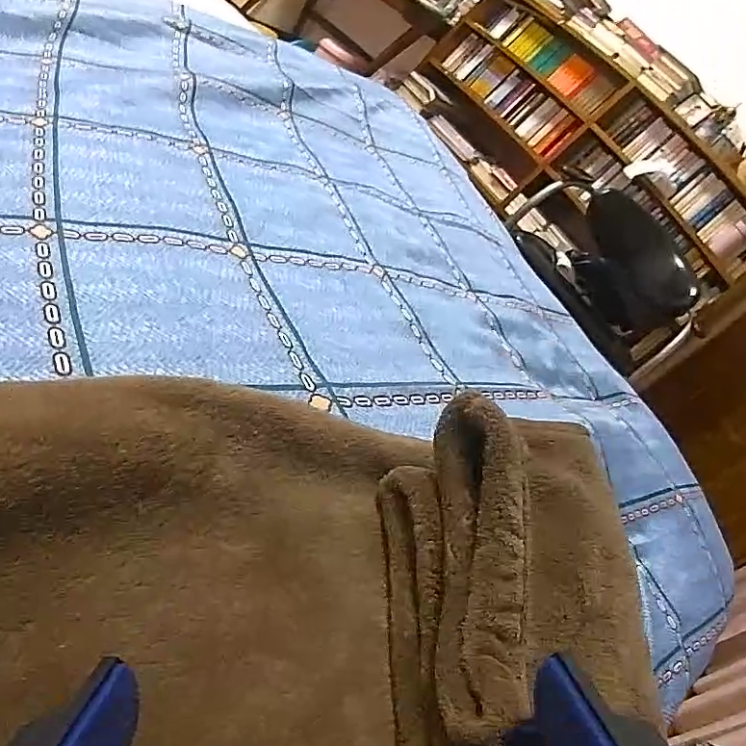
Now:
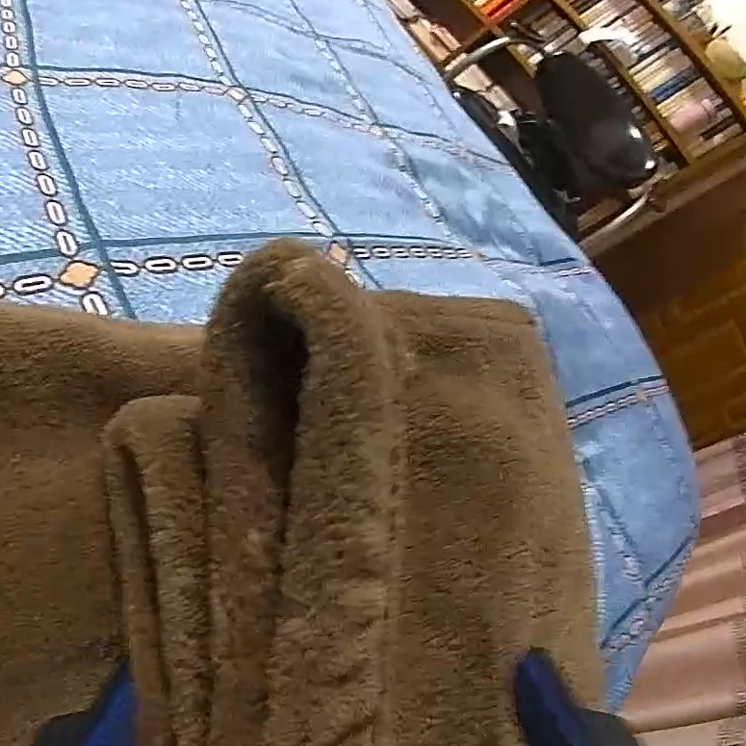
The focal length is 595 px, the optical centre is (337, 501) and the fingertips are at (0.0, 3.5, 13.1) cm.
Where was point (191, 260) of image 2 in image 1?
[378, 399]
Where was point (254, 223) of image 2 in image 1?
[408, 375]
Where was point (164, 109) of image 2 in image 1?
[336, 284]
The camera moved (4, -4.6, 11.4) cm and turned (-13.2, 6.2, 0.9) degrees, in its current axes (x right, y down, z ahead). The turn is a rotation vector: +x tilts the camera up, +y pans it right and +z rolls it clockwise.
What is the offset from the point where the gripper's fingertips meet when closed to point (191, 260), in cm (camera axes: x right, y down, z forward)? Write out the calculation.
Same point in image 1: (378, 399)
Lens distortion: too large to triangulate
Depth: about 20.1 cm
Right of the camera: about -5.4 cm
Down from the camera: about -8.9 cm
From the fingertips = (right, down, depth) - fingertips = (-5.4, -8.9, 20.1) - (0.0, 3.5, 13.1) = (-5.4, -12.4, 7.0) cm
Between the fingers? no
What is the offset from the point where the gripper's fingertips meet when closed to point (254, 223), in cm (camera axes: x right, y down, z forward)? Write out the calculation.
Same point in image 1: (408, 375)
Lens distortion: too large to triangulate
Depth: about 23.4 cm
Right of the camera: about -3.5 cm
Down from the camera: about -11.9 cm
From the fingertips = (right, down, depth) - fingertips = (-3.5, -11.9, 23.4) - (0.0, 3.5, 13.1) = (-3.5, -15.4, 10.3) cm
Between the fingers? no
